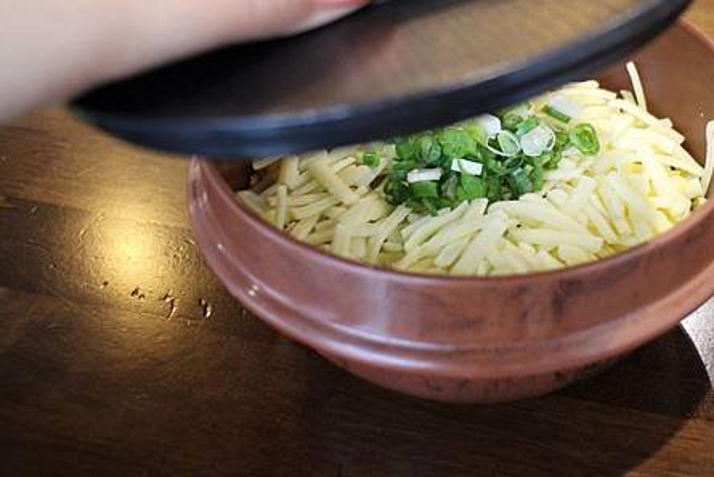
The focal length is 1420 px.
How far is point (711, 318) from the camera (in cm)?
47.0
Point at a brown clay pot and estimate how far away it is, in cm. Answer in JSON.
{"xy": [507, 309], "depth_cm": 37.4}
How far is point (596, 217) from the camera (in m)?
0.45
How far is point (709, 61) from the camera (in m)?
0.47
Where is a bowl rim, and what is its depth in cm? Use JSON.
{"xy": [535, 275], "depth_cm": 37.1}
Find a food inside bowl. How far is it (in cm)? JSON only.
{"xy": [494, 188], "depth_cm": 45.6}
